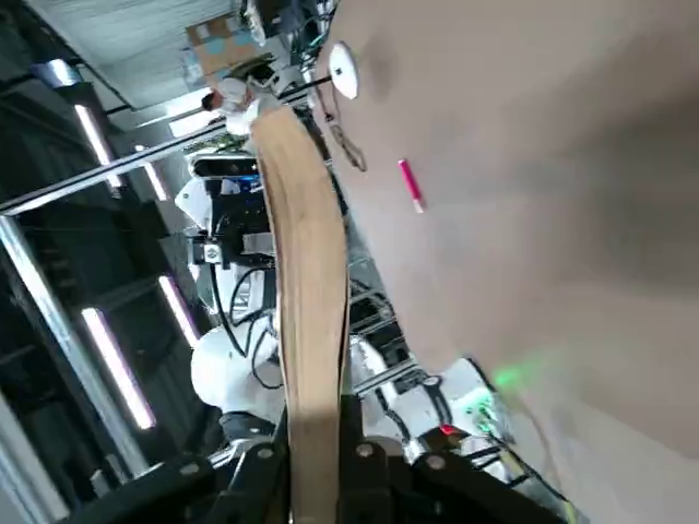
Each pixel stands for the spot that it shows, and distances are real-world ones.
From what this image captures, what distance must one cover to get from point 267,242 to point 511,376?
66.3 cm

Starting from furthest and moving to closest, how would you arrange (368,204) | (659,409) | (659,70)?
(368,204), (659,409), (659,70)

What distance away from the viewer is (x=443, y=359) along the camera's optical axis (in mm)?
1356

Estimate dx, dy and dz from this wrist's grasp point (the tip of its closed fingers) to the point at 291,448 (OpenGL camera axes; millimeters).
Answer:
(-8, 3, 39)

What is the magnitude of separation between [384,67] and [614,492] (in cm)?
89.6

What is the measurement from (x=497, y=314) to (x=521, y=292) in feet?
0.444

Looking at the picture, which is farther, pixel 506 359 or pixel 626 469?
pixel 506 359

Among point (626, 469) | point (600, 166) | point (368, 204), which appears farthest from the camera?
point (368, 204)

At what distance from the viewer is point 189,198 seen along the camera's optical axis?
1.831 ft

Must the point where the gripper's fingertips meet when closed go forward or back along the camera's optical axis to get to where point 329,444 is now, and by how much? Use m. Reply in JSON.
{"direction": "back", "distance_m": 0.039}

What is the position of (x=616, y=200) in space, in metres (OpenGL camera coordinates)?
(0.290, 0.070, -0.458)

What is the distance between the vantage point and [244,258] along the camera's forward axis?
0.503 meters

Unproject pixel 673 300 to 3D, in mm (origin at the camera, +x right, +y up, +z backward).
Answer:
(340, -39, -443)

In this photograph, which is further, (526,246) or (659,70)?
(526,246)

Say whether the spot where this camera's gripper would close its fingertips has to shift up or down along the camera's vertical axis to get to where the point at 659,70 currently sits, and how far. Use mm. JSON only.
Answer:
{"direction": "up", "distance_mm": 221}

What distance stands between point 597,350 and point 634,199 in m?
0.253

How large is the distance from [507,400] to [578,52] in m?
0.784

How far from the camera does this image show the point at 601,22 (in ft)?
1.287

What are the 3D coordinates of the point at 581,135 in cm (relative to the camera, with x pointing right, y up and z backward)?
(25.7, 14.3, -46.7)

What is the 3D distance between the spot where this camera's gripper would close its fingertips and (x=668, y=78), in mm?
404

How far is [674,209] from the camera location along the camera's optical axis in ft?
1.311

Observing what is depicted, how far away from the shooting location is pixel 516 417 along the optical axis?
98.0 centimetres

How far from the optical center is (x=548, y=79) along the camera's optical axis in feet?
1.569

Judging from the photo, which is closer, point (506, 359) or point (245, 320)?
point (245, 320)

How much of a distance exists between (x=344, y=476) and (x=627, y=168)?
1.509ft

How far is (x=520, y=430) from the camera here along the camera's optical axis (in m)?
0.986

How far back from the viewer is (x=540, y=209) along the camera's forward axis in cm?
58.8
